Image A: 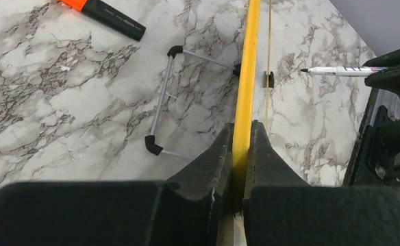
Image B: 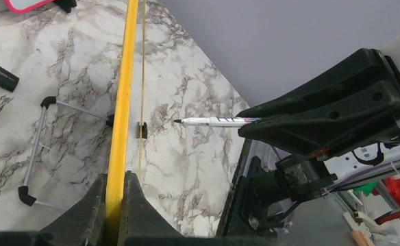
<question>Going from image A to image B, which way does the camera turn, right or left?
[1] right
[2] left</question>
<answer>[1] right</answer>
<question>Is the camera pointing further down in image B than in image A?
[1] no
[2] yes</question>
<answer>[1] no</answer>
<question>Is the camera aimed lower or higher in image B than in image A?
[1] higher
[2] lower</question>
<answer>[1] higher</answer>
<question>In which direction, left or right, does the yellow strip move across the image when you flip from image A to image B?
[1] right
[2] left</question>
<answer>[2] left</answer>
